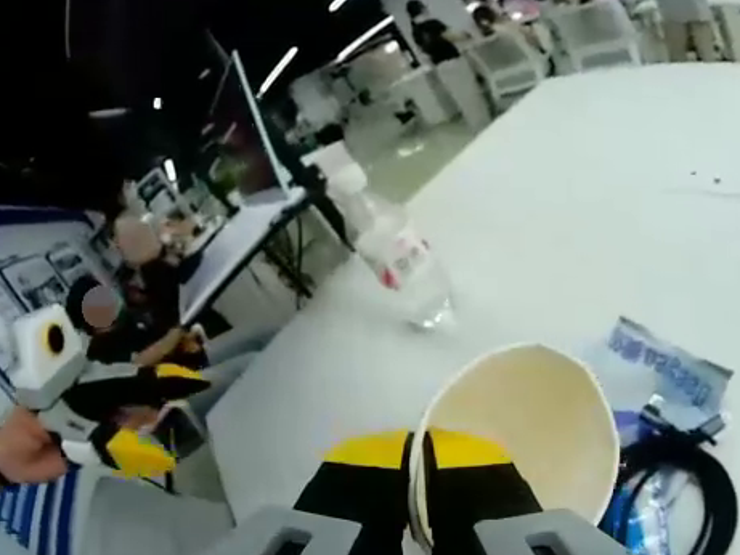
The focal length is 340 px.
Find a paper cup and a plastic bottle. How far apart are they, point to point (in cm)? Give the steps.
Paper cup: at (532, 400), depth ≈ 11.4 cm
Plastic bottle: at (386, 239), depth ≈ 28.6 cm
Offset in the image plane ≈ 9.8 cm
Depth offset = 28.6 − 11.4 = 17.2 cm
Total distance = √(offset in the image plane² + depth offset²) = √(9.8² + 17.2²) = 19.8 cm
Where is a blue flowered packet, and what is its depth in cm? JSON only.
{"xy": [689, 380], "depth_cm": 15.3}
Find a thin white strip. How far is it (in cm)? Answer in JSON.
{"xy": [289, 55], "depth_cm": 384.7}
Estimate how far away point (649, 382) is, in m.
0.177
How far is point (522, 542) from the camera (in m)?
0.045
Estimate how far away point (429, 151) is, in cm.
334.4
